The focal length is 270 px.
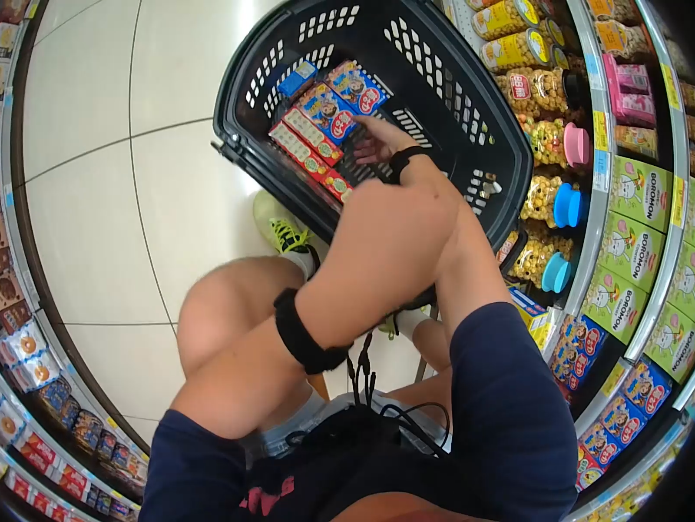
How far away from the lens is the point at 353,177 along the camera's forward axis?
653 millimetres

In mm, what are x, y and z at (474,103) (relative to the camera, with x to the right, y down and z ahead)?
(226, -266, 363)

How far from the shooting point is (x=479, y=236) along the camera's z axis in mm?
284

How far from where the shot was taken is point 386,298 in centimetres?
18.2

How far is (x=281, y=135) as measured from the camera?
493 millimetres

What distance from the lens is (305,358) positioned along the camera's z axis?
18.5 centimetres

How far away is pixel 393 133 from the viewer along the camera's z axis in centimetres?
41.4

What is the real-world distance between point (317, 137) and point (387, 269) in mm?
434

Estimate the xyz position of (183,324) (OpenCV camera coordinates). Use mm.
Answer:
(-180, 73, 249)

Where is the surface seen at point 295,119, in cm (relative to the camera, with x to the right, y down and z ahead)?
(-10.3, -29.1, 48.8)

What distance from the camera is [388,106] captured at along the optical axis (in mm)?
594

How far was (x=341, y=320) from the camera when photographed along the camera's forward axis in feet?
0.572

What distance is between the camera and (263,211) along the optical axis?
2.102 ft
